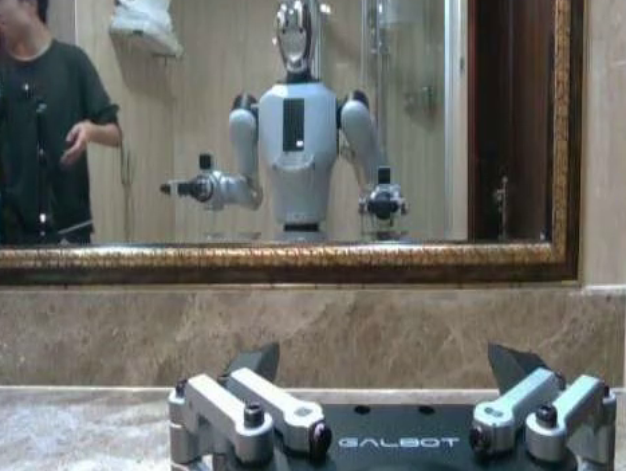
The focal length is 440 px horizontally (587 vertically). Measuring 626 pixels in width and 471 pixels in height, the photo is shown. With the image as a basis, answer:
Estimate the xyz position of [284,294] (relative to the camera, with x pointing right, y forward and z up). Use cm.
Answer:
(-4.3, 70.7, -7.0)

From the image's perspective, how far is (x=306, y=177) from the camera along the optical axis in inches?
56.35

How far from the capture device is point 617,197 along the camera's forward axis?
611mm

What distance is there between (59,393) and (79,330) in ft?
0.26

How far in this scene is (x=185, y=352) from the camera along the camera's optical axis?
2.429 feet

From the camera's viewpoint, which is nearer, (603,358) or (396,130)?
(603,358)

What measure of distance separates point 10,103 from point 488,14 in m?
1.71

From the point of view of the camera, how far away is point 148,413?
684 mm

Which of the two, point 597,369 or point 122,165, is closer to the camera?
point 597,369

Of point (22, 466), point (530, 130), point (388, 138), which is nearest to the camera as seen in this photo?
point (22, 466)

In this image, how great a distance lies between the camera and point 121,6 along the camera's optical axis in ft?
7.67

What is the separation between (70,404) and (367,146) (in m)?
1.02

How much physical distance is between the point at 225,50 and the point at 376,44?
3.091 feet

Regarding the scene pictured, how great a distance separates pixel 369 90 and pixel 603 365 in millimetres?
2018

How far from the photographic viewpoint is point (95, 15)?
87.02 inches

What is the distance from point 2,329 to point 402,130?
224.9 centimetres

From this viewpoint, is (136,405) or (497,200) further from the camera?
(497,200)

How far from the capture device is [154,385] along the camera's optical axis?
2.469 feet

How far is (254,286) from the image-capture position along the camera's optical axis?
717mm

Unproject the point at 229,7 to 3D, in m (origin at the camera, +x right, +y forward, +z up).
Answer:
(-0.519, 2.781, 1.079)

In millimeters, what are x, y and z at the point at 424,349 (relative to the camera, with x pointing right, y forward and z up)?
(172, 665, -132)

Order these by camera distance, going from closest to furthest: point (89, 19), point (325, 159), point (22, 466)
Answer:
point (22, 466) → point (325, 159) → point (89, 19)

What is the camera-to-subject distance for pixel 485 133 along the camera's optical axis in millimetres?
1535
